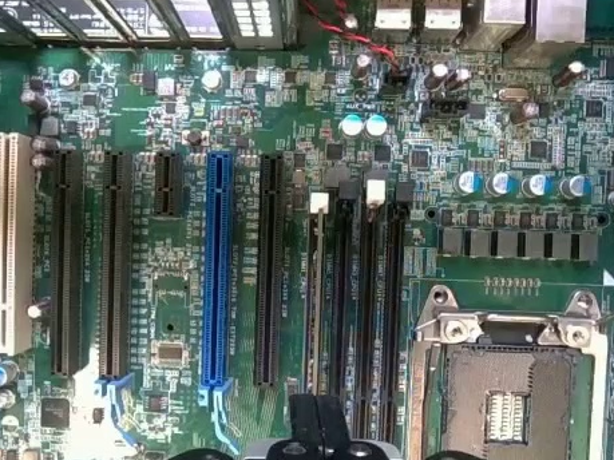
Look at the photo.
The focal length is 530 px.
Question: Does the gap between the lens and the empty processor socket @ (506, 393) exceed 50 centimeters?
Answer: No.

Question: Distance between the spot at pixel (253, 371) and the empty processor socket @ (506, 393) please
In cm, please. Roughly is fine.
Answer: Around 10 centimeters.

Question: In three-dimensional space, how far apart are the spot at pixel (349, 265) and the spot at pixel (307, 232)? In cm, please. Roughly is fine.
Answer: Around 2 centimeters.

